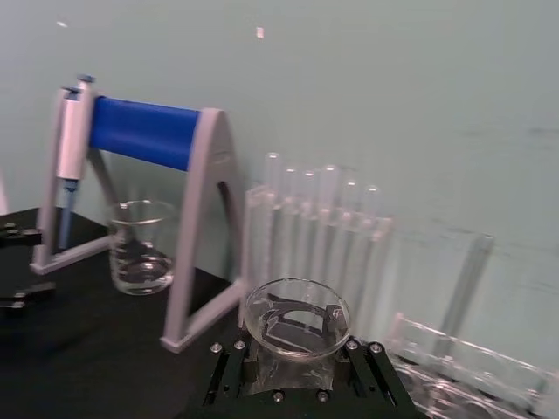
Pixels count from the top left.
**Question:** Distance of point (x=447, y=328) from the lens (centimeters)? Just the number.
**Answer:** 38

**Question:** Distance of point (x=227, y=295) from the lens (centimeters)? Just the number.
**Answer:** 48

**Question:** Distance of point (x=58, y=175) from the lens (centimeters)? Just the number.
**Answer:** 49

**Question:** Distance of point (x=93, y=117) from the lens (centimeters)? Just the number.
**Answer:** 45

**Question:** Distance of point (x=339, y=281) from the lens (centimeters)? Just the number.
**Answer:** 43

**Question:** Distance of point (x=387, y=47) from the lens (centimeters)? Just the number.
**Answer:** 33

